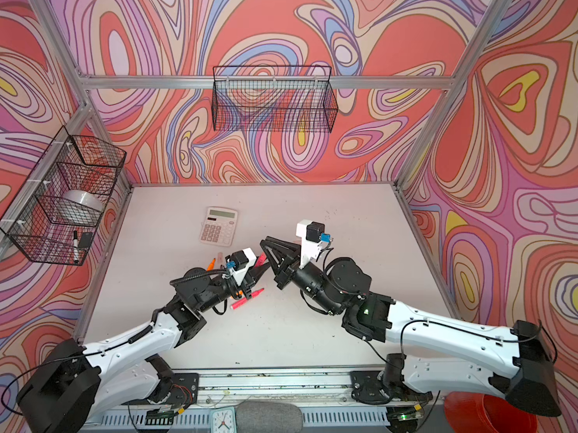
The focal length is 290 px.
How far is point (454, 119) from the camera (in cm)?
97.4
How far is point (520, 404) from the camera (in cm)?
44.7
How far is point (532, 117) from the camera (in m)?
0.679
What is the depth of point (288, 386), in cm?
75.9
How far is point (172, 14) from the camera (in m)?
0.804
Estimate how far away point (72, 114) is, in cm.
90.4
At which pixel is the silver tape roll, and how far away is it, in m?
(94, 201), 0.747 m
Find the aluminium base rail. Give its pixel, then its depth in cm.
(324, 396), 73.8 cm
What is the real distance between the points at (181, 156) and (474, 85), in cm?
102.9
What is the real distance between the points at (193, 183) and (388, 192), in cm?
85.3
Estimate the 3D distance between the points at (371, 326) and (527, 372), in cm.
20.6
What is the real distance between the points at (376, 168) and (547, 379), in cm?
94.9
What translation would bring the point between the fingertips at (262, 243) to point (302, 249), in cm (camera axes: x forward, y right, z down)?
-8.6, 7.3, 0.2
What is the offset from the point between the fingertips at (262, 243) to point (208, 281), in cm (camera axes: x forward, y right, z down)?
-5.9, -11.3, 7.2
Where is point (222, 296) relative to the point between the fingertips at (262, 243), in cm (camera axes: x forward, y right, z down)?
0.5, -9.1, 12.0
